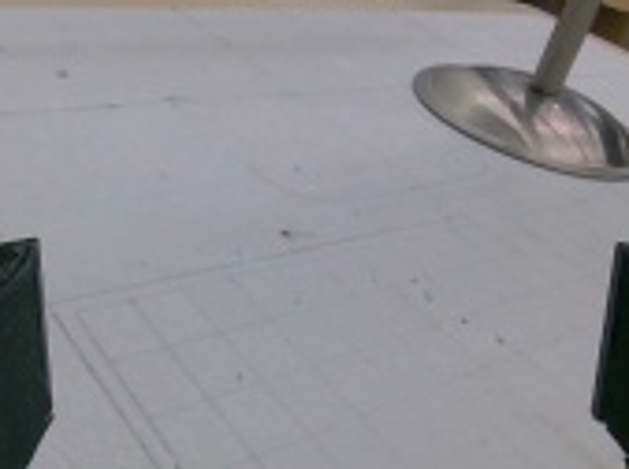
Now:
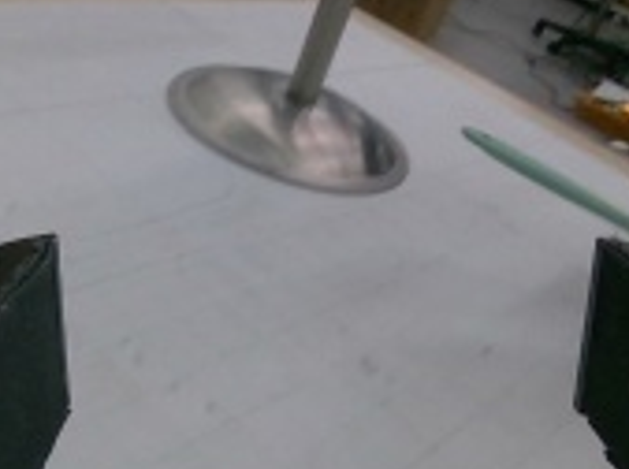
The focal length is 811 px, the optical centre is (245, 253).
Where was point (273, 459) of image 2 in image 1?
[564, 388]
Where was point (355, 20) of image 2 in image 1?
[575, 32]
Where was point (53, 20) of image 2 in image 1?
[302, 24]
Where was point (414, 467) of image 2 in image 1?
out of view
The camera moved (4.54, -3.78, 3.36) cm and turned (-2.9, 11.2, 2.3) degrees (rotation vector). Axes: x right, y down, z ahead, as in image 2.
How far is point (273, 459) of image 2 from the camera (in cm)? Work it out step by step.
Match in image 1: (564, 388)
Lens distortion: small
Without the rotation = (564, 388) rotated by (2.9, -11.2, -2.3) degrees = (394, 331)
Shift in y = 331 - 459 = -128 px
Pixels from centre = 331 - 253 = 78 px
Depth = (focal length * move down - pixels from centre * move ahead) / shift = (811 * (-3.78) - 78 * 3.36) / (-128) = (-3065.58 - 262.08) / (-128) = -3327.66 / (-128) = 26.0 cm
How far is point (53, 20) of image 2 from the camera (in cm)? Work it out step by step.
Match in image 1: (302, 24)
Lens distortion: small
Without the rotation = (302, 24) rotated by (2.9, -11.2, -2.3) degrees = (132, -22)
Shift in x = 132 - 53 = 79 px
Pixels from centre = 132 - 245 = -113 px
Depth = (focal length * move right - pixels from centre * move ahead) / shift = (811 * 4.54 - (-113) * 3.36) / 79 = (3681.94 - (-379.68)) / 79 = 4061.62 / 79 = 51.4 cm
